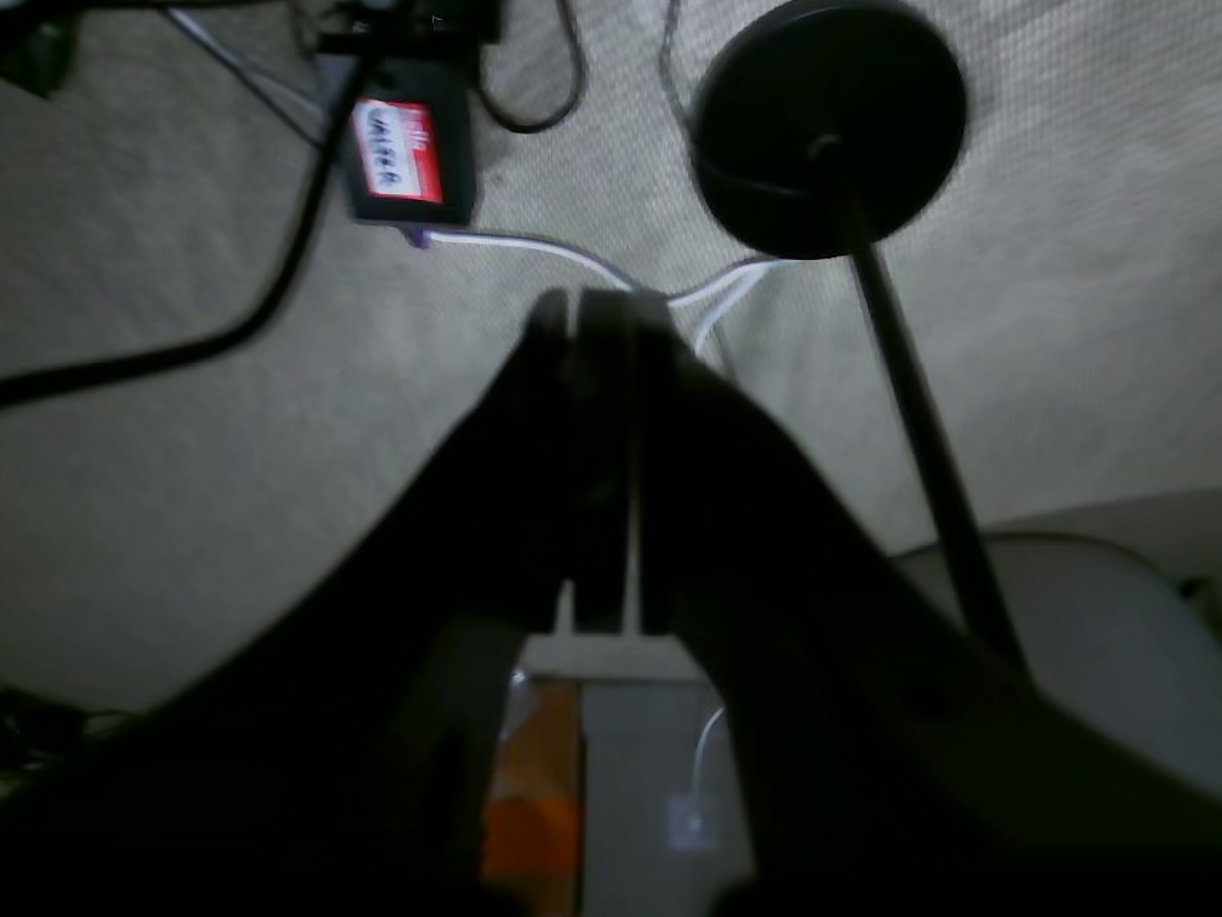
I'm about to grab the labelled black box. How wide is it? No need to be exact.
0.10 meters
